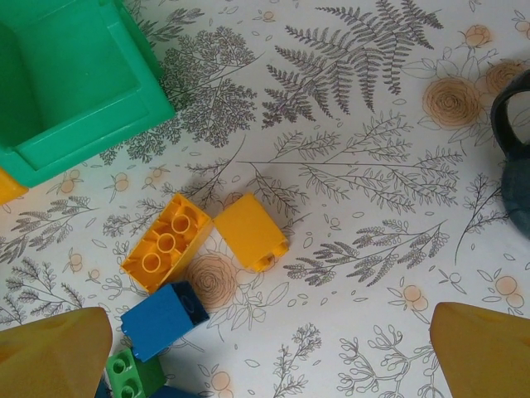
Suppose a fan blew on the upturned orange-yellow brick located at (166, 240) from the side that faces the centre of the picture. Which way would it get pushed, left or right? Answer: left
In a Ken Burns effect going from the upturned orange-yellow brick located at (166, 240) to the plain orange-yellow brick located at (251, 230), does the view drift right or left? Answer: right
